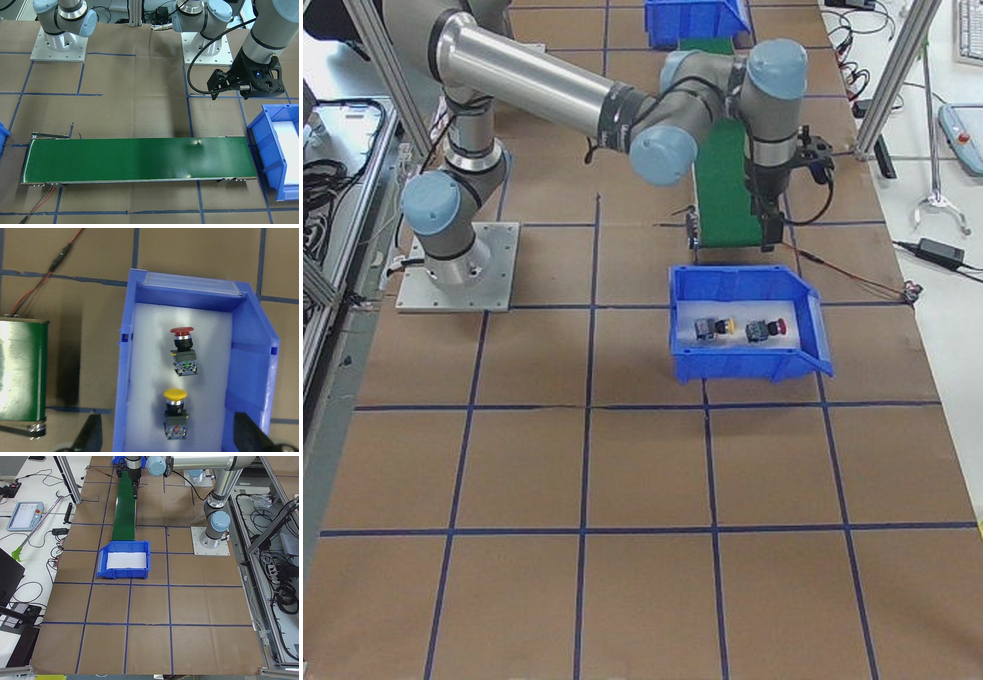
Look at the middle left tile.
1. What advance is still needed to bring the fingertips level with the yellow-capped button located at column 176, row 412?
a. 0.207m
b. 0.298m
a
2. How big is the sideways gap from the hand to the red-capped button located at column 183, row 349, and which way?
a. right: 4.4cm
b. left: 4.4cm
a
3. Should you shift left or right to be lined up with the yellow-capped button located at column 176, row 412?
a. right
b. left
a
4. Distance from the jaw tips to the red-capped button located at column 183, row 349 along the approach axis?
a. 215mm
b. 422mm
a
